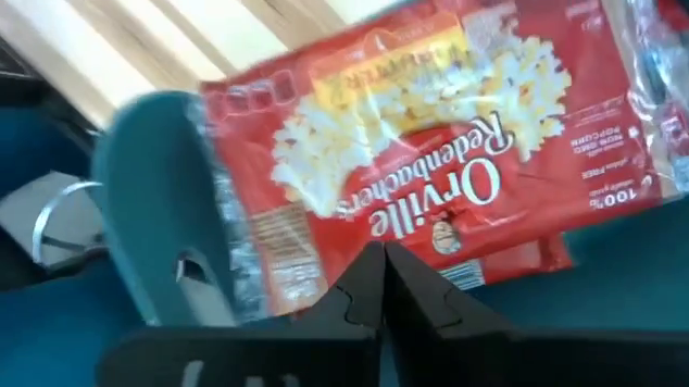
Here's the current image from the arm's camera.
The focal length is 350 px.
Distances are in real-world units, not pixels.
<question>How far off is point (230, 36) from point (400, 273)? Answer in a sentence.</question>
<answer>They're about 22.3 centimetres apart.</answer>
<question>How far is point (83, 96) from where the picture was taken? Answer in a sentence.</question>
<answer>I'd estimate 25.8 centimetres.</answer>
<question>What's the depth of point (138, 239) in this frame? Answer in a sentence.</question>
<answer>It's roughly 13.7 centimetres from the lens.</answer>
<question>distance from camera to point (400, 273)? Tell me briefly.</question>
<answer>Estimated at 8.1 centimetres.</answer>
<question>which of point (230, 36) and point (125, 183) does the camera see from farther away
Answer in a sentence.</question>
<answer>Point (230, 36) lies farther out.</answer>
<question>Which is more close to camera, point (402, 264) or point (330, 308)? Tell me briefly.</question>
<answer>Point (330, 308), it seems.</answer>
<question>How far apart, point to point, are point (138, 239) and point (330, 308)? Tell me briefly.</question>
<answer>Looks like 10.6 centimetres.</answer>
